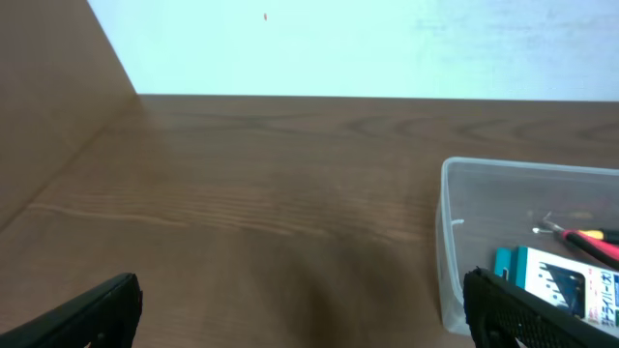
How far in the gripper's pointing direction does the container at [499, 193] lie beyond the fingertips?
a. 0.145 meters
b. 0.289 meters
b. 0.289 meters
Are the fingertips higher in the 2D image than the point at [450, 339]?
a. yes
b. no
a. yes
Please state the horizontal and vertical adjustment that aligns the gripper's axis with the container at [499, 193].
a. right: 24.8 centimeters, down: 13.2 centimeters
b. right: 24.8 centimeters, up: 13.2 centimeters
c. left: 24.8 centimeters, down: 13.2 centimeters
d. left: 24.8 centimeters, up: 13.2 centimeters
a. right: 24.8 centimeters, down: 13.2 centimeters
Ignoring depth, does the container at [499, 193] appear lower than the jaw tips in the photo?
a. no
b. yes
a. no
